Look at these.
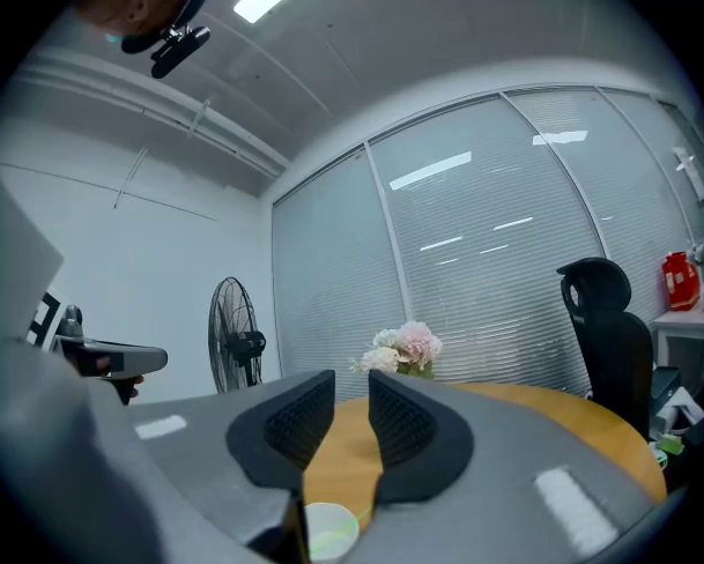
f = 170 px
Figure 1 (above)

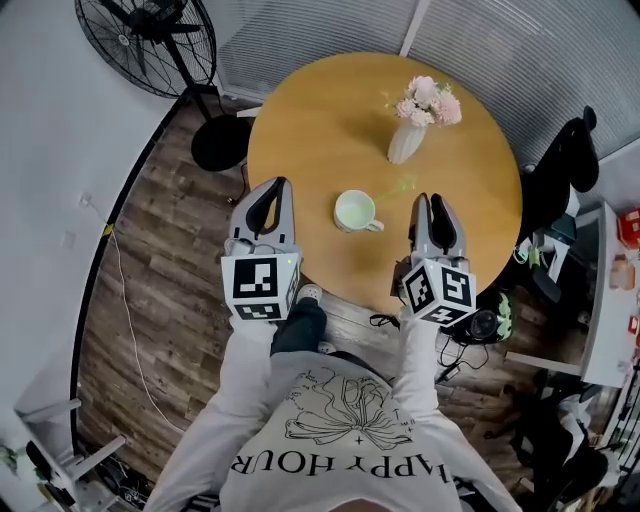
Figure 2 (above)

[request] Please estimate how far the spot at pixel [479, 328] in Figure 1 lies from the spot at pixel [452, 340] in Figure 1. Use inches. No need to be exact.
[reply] 5 inches
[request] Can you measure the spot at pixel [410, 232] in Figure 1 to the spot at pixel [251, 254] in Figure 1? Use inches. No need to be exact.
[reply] 60 inches
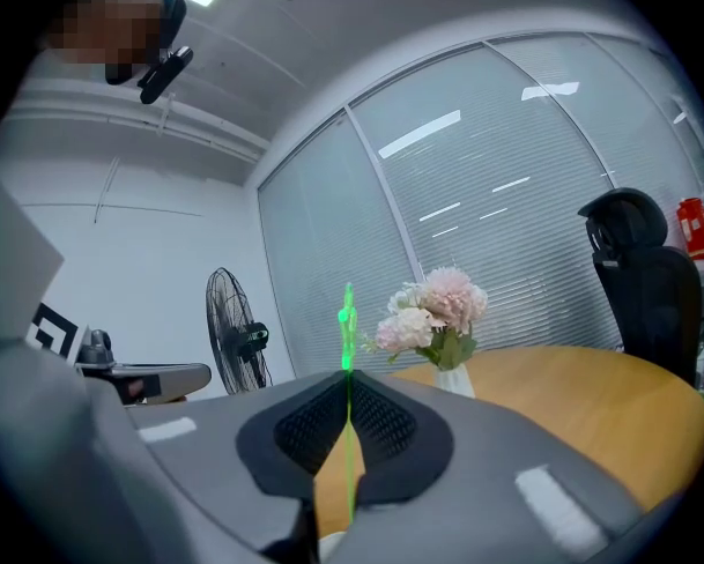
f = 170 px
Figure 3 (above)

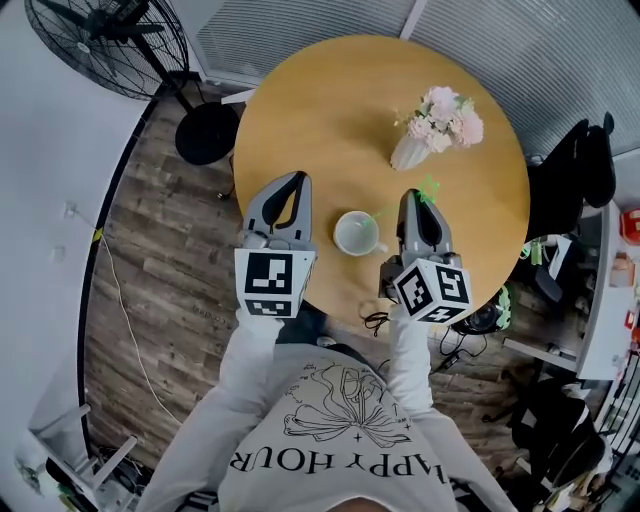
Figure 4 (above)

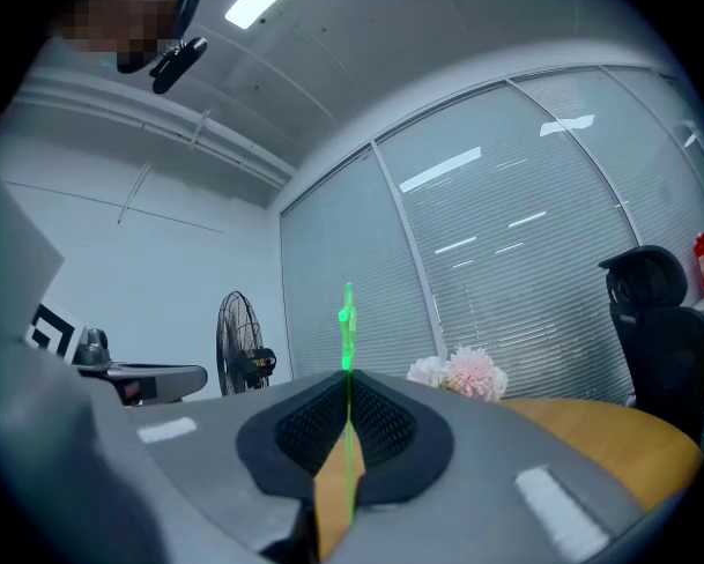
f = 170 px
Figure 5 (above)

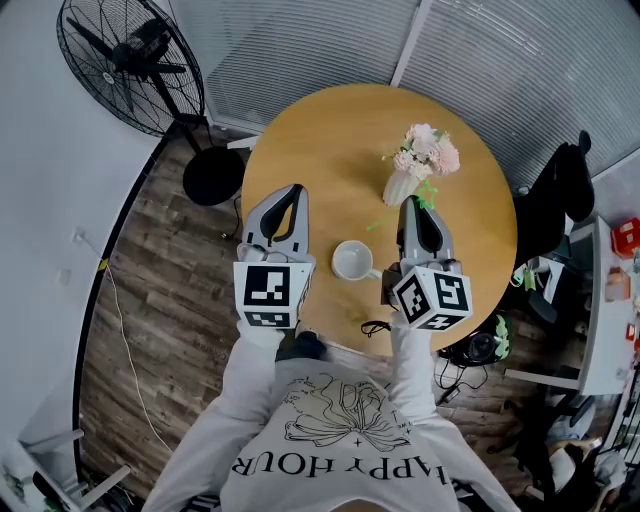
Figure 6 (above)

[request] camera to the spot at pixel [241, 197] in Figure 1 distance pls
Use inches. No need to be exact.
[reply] 66 inches
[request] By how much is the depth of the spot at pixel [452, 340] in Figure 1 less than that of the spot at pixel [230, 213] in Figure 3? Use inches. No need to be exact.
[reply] 29 inches
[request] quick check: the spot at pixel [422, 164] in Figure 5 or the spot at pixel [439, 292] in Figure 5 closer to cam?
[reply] The spot at pixel [439, 292] in Figure 5
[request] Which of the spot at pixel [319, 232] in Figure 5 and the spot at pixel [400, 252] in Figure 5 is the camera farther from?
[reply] The spot at pixel [319, 232] in Figure 5
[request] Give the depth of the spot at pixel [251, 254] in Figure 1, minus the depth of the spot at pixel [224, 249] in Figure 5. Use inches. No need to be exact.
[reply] 10 inches
